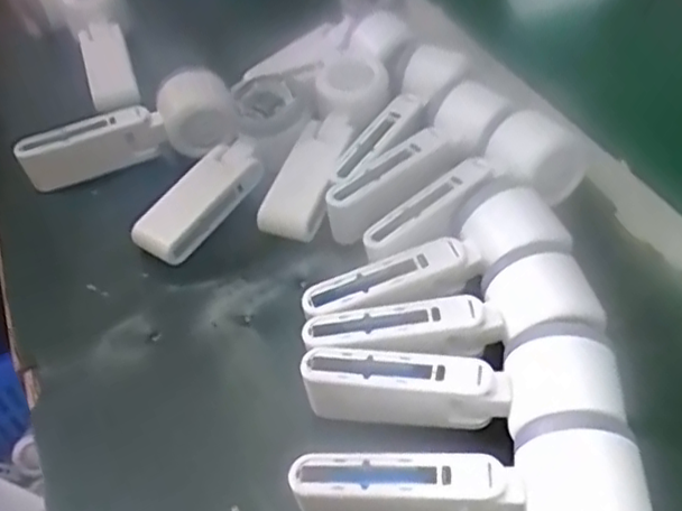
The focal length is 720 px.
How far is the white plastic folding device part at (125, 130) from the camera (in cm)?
53.6
